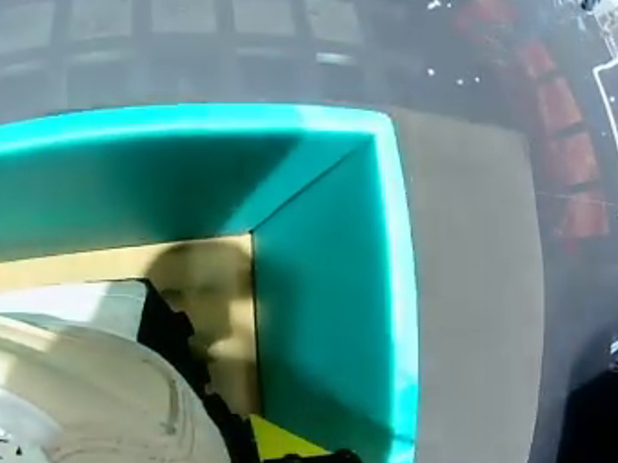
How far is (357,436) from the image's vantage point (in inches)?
3.95

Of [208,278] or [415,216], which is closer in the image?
[208,278]

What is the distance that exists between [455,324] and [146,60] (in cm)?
28.1

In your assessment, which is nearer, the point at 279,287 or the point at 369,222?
the point at 369,222

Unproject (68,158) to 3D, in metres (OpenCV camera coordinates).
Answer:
(-0.051, -0.018, 0.072)

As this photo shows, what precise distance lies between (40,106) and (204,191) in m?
0.157

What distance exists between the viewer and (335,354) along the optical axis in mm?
115

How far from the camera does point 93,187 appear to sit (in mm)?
93

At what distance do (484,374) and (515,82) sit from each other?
293mm

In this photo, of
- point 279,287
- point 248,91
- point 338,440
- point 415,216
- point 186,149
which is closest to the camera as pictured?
point 186,149

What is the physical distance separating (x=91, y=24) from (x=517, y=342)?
414 mm

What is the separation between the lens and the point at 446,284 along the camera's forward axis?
0.892 ft

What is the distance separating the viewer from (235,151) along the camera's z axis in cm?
8.9

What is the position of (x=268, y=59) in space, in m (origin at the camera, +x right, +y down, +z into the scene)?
(-0.022, -0.118, 0.245)

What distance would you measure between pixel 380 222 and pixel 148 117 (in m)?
0.056

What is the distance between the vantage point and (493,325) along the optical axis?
0.289 m

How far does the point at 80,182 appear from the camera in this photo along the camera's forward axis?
87 millimetres

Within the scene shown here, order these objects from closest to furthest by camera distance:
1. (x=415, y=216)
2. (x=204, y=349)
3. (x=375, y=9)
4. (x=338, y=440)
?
(x=338, y=440) < (x=204, y=349) < (x=415, y=216) < (x=375, y=9)

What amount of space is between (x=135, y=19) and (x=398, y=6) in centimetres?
22.5

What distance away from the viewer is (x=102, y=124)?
0.068 m

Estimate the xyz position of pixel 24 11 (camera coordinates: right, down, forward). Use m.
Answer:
(-0.185, -0.169, 0.187)

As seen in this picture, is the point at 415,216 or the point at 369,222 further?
the point at 415,216

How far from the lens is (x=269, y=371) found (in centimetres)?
18.4
